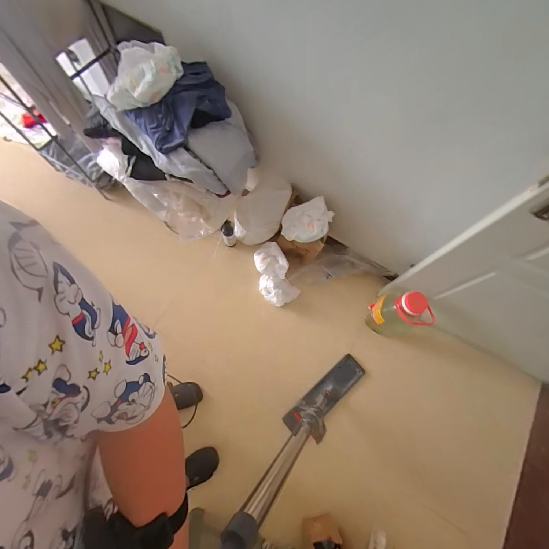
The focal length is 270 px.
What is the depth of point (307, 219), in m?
1.07
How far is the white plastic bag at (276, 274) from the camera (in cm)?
132.7
